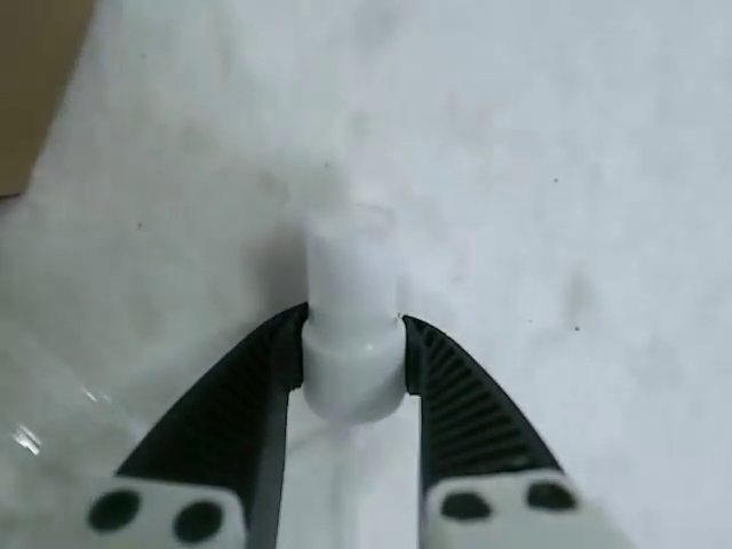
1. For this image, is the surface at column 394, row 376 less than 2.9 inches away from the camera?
no
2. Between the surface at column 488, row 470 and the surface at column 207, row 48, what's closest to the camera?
the surface at column 488, row 470
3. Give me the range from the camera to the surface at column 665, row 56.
around 6.1 inches
